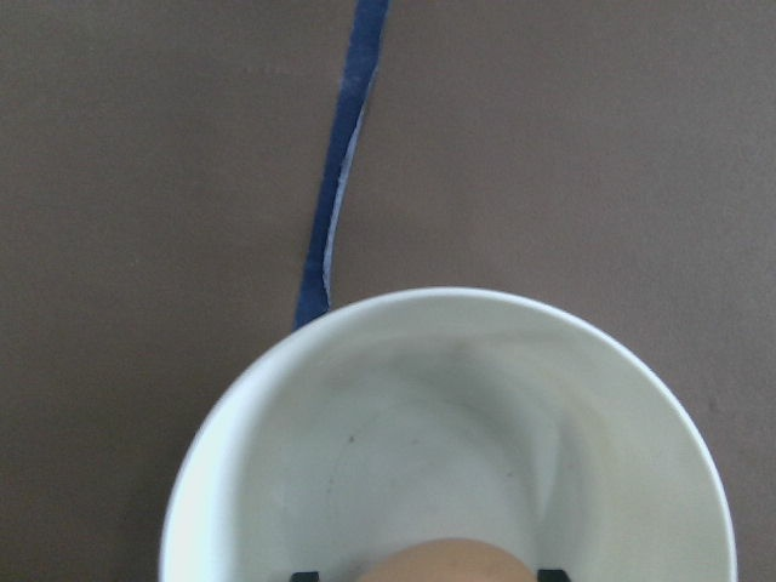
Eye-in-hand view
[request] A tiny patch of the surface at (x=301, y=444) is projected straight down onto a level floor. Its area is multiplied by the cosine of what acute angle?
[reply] Around 26 deg
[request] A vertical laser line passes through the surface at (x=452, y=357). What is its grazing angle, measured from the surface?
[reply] Around 55 deg
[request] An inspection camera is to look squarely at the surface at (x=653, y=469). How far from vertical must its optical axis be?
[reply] Around 33 deg
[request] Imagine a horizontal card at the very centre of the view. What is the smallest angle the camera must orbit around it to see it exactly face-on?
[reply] Around 3 deg
